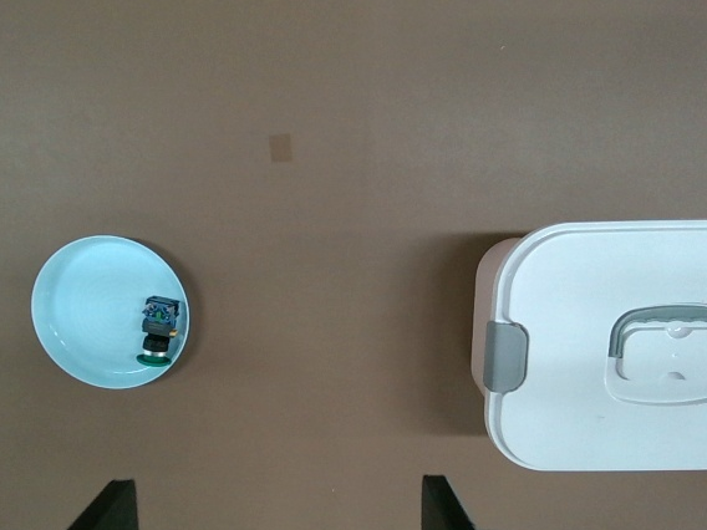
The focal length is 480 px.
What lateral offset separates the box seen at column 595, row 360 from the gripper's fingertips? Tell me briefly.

From here, 26.5 cm right.

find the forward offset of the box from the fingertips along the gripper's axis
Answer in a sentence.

That'd be 26.8 cm.

